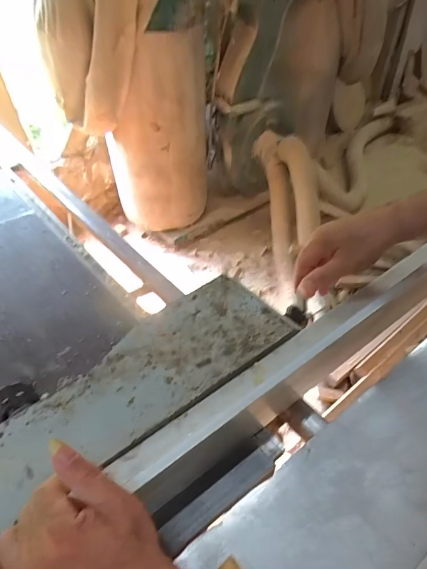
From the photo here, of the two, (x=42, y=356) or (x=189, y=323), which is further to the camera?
(x=42, y=356)

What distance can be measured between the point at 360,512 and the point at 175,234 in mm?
1727

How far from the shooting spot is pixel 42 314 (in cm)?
51.9

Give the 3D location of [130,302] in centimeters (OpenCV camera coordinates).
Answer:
(-12.1, 3.6, 53.8)

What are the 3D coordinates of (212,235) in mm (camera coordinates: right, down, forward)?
(2, -211, 1973)

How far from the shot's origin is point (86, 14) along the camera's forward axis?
4.276ft

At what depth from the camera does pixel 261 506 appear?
306mm

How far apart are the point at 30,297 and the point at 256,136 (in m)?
1.72

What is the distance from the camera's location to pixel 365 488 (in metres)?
0.32

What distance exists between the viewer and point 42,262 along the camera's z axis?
0.60m

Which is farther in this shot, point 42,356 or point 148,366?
point 42,356

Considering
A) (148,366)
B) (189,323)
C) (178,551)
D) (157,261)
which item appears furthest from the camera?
(157,261)

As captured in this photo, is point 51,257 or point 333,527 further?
point 51,257

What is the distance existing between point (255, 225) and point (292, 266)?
31.1cm

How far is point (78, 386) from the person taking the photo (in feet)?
1.17

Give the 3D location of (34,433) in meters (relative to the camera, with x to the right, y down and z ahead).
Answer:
(-0.169, 0.143, 0.318)

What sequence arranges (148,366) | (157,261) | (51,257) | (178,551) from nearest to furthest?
(178,551), (148,366), (51,257), (157,261)

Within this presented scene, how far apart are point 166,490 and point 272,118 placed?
2035mm

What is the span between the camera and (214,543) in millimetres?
281

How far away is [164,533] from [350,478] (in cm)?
19.6

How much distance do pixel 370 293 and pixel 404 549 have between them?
0.30 m

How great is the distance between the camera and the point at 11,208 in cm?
71.0

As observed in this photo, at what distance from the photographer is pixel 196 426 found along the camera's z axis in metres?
0.32
